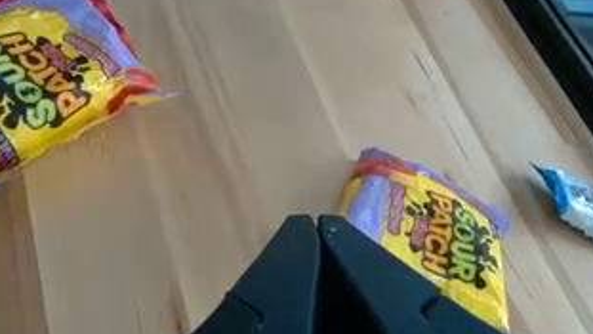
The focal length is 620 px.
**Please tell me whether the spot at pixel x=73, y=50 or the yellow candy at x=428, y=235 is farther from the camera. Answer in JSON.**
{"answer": "yellow candy at x=428, y=235"}

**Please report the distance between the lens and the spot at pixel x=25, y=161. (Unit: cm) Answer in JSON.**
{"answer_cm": 19.4}

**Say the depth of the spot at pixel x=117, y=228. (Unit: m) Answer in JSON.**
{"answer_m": 0.210}

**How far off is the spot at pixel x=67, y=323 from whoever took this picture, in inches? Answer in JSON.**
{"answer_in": 7.3}

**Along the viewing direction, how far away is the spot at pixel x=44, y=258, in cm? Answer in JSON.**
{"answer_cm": 19.4}

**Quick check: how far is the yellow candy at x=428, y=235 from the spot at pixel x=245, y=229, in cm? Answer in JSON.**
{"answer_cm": 7.2}

